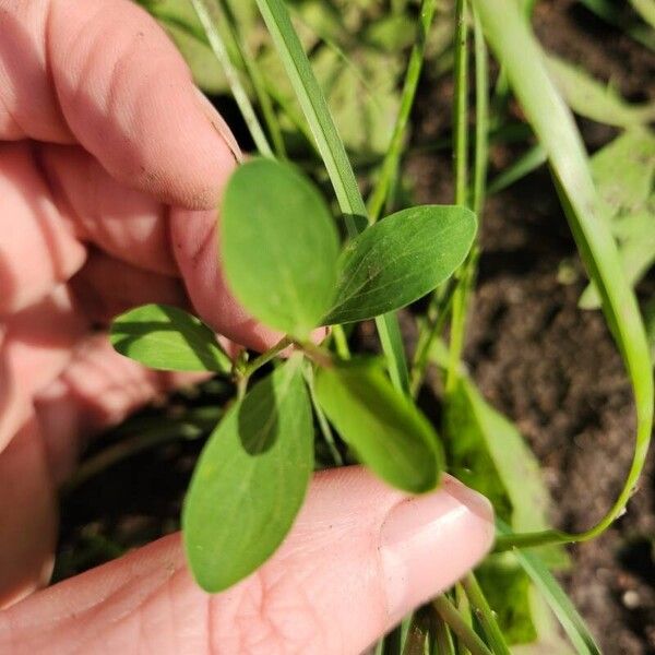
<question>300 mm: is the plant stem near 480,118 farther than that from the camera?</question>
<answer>No.</answer>
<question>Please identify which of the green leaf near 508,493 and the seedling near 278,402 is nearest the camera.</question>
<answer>seedling</answer>
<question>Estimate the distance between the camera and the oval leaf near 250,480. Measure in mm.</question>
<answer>137</answer>
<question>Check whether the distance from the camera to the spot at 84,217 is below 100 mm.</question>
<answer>No.</answer>
